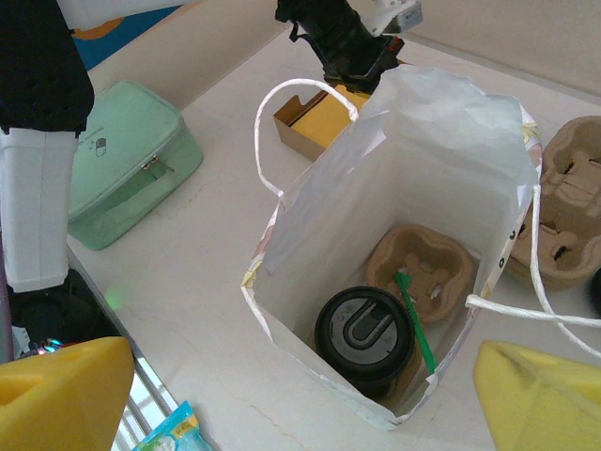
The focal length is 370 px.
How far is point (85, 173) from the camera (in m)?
0.564
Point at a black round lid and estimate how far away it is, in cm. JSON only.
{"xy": [363, 328], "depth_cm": 32.4}
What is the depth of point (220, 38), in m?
0.784
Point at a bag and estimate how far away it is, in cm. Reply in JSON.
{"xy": [138, 150], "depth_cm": 56.3}
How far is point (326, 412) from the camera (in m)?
0.408
